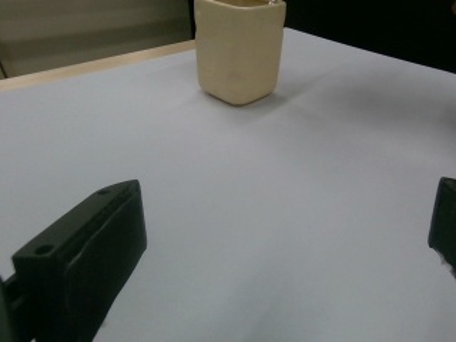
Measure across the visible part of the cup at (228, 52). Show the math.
Physical size ≈ 9.7 cm
Edges: (197, 52), (280, 52)
Size in the image = 280 - 197 = 83 px
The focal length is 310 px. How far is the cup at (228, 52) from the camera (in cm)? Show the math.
Distance = focal length * physical size / size in the image = 310 * 9.7 / 83 = 36.2 cm
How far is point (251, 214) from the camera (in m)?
0.236
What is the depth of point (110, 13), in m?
1.424
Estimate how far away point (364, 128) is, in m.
0.358
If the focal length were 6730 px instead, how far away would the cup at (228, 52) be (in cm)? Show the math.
Distance = focal length * physical size / size in the image = 6730 * 9.7 / 83 = 786.5 cm
